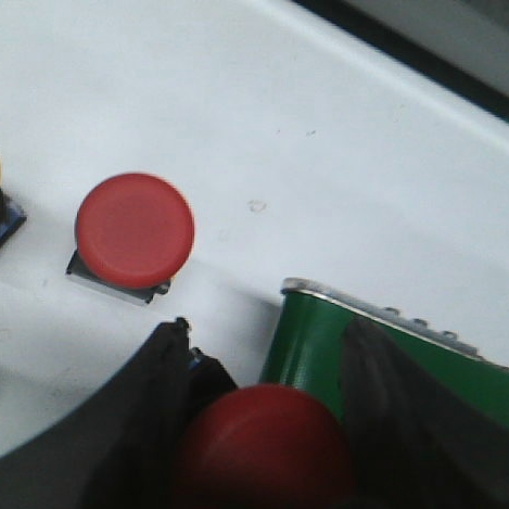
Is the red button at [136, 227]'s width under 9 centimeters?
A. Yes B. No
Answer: A. Yes
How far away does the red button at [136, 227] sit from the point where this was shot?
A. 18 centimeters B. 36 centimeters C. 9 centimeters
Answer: A. 18 centimeters
